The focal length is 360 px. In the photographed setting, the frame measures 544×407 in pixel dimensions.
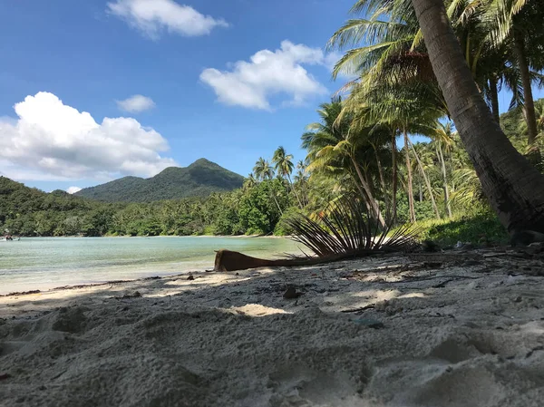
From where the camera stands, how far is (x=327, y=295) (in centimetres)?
274

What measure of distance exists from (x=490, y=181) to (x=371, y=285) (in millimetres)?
2926

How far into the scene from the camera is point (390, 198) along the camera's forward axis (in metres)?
37.3

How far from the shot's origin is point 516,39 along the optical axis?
9.82 meters

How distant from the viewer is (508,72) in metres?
12.1

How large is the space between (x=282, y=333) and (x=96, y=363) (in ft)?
2.42

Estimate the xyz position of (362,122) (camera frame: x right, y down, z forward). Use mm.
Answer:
(4289, -3836, 17109)

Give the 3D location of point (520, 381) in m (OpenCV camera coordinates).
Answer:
(0.73, 0.52, 1.05)

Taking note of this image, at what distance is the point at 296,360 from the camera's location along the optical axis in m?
1.32

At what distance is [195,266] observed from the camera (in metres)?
10.5

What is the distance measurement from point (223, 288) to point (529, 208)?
12.4ft

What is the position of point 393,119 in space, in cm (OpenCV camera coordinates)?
(495, -342, 1461)

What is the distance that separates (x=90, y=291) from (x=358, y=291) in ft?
11.4

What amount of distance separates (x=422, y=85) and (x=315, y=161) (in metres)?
10.6

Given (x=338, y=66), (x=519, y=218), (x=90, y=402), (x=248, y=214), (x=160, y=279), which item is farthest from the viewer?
(x=248, y=214)

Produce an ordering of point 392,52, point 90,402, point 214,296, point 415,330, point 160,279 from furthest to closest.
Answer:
point 392,52 → point 160,279 → point 214,296 → point 415,330 → point 90,402

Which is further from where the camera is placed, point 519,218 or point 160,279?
point 160,279

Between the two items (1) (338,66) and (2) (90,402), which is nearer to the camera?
(2) (90,402)

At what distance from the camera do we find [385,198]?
68.2 feet

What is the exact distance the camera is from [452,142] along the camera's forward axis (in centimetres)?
2408

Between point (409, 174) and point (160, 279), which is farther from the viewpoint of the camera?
point (409, 174)

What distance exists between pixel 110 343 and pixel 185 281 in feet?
11.1

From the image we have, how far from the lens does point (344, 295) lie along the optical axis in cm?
268
